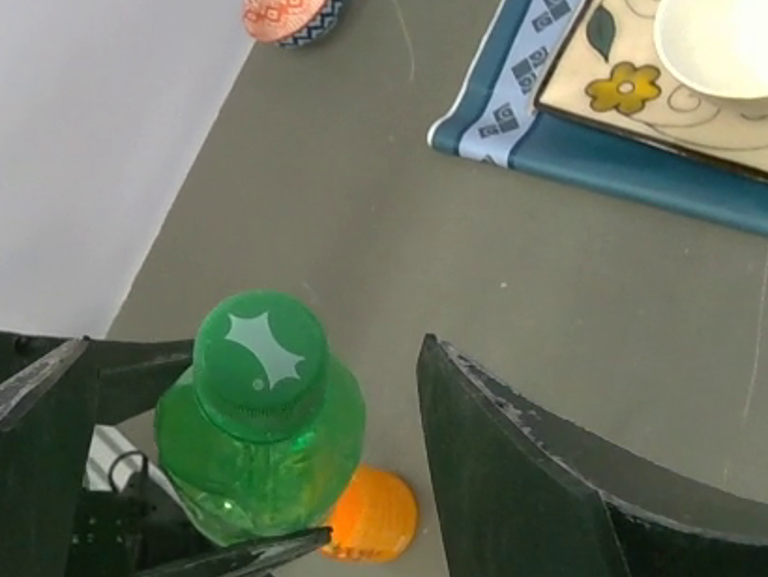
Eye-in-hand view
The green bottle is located 0.7 inches from the end effector's fingertips.
